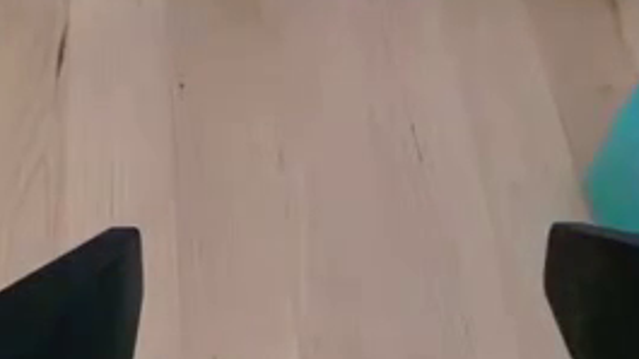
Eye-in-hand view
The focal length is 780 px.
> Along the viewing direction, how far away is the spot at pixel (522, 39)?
40 cm
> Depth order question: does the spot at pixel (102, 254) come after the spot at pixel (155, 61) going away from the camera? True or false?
False
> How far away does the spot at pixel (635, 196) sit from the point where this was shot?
33 cm
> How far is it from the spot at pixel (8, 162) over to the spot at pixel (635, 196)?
27 cm
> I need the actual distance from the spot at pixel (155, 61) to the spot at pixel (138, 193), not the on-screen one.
7 cm
